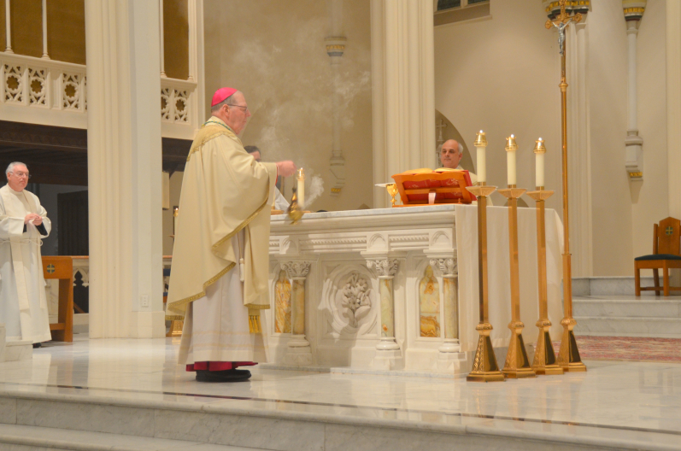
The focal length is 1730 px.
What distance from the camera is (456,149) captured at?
40.2 feet

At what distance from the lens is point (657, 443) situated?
564 cm

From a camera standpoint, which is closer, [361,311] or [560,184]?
[361,311]

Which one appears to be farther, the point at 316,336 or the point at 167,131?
the point at 167,131

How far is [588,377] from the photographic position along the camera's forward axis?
9616 mm

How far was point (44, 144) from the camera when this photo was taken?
21.9 meters

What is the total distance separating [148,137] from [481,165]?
8.75m

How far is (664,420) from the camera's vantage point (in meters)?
6.56

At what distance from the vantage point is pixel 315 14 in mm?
32295

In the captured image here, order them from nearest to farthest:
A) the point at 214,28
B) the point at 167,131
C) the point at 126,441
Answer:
the point at 126,441 → the point at 167,131 → the point at 214,28

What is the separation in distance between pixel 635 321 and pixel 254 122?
14.2 meters

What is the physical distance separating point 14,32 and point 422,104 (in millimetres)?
5650

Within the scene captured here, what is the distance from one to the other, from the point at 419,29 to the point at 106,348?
19.9 ft

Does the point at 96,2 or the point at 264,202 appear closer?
the point at 264,202

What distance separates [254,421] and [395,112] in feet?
39.7

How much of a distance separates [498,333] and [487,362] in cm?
79

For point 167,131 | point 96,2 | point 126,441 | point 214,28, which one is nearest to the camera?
point 126,441

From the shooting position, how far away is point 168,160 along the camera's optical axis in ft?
80.0

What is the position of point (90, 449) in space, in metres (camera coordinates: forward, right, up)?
(7.60, -1.10, -0.98)

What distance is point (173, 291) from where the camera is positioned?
961 centimetres

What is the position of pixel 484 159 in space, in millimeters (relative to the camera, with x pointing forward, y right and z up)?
(9597, 795, 367)

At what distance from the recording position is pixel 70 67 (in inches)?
885

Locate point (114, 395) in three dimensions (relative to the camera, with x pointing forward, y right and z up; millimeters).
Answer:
(8391, -1094, -824)
